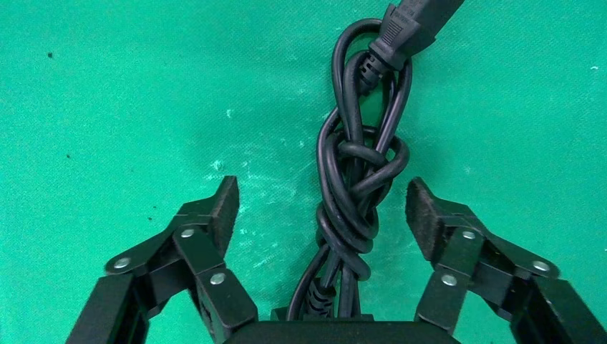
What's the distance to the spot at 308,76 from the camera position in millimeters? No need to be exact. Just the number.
171
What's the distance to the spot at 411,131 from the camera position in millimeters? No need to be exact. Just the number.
176
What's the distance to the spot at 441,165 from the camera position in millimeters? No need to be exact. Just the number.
180
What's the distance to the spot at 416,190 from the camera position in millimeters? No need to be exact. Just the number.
152
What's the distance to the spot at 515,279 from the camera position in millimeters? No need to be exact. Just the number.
102
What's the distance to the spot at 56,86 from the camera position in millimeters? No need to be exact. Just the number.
177
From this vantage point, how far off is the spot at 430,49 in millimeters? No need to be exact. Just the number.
167
